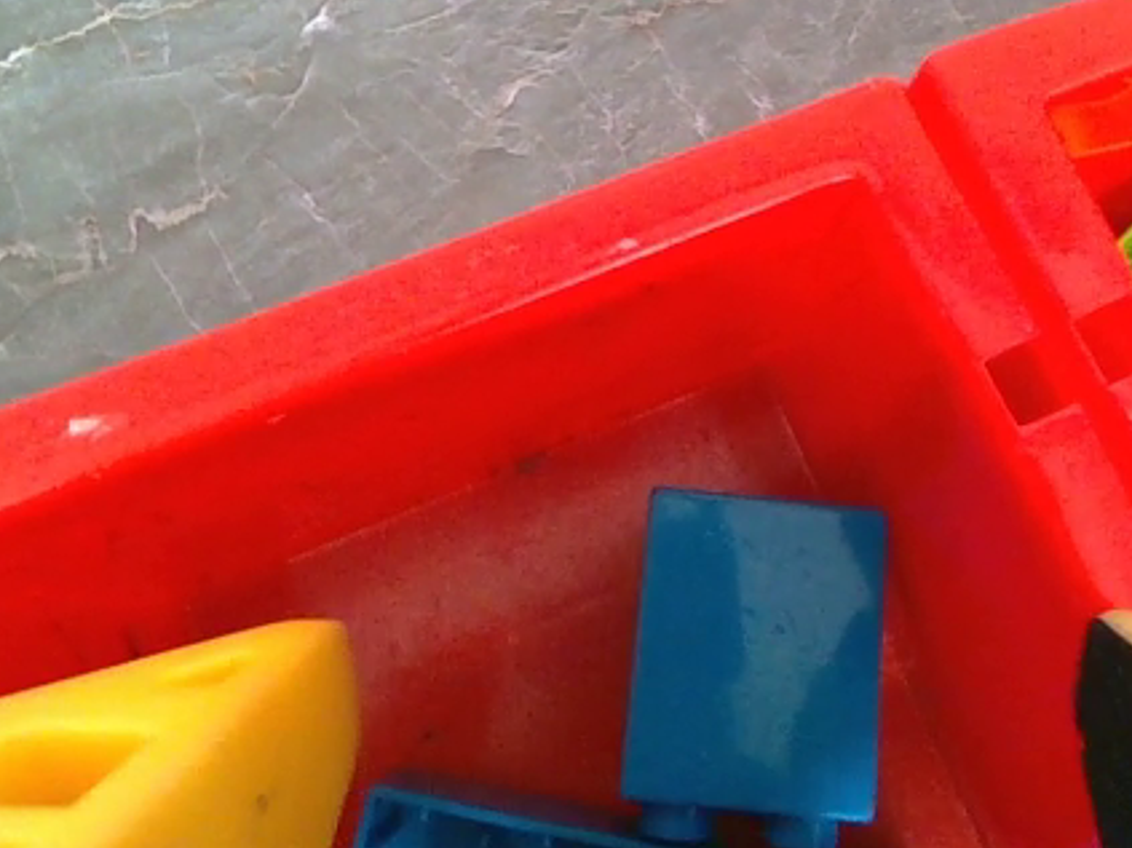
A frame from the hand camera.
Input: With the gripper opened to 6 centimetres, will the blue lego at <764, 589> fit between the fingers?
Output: yes
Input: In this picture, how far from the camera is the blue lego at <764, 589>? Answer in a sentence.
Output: From where the picture was taken, the blue lego at <764, 589> is about 134 millimetres away.
